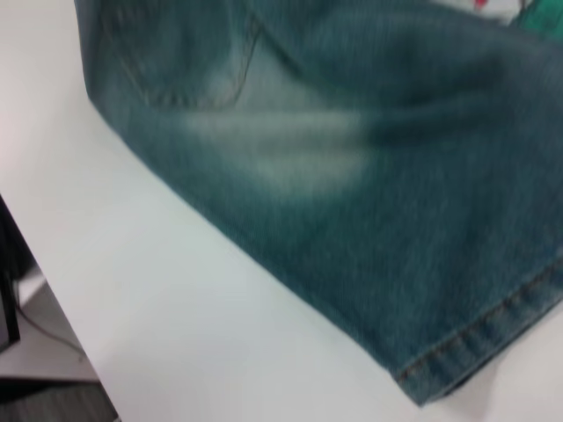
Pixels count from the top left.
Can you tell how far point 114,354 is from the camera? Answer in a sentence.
The depth is 35.0 centimetres.
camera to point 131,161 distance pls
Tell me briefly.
Depth: 40.2 centimetres.
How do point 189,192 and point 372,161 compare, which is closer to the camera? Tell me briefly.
Point 372,161.
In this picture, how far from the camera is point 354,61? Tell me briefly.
Close to 32.3 centimetres.
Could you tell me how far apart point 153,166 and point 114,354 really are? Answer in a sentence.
The distance is about 13.2 centimetres.
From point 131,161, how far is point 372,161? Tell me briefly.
Roughly 19.0 centimetres.
